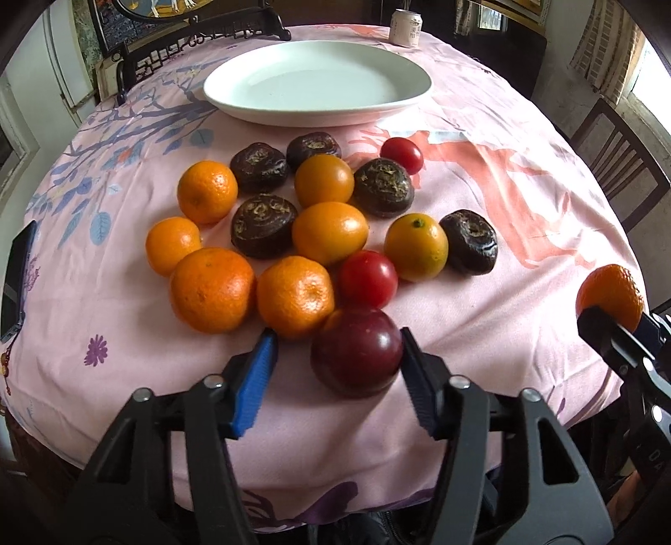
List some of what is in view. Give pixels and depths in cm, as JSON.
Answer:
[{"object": "plum", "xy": [356, 351], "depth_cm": 9.0}]

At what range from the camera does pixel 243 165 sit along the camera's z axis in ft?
0.51

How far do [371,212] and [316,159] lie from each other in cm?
4.8

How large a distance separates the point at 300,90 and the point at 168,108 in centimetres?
18.8

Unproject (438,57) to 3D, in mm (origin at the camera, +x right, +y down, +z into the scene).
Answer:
(195, -393, 337)

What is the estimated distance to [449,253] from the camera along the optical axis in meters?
0.14

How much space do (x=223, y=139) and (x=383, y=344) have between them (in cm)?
21.7

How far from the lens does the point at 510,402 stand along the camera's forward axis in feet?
0.20

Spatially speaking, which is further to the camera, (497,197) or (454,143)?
(454,143)

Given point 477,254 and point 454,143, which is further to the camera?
point 454,143

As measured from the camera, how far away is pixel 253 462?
0.09 meters

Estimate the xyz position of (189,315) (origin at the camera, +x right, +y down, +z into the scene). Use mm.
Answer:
(-64, 22, 99)

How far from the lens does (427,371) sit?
0.08 meters

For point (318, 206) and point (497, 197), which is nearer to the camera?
point (318, 206)

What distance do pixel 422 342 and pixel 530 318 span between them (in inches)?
3.01

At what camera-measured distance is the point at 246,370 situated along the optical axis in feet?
0.26

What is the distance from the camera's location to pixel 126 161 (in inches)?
7.63

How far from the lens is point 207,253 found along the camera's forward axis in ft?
0.36
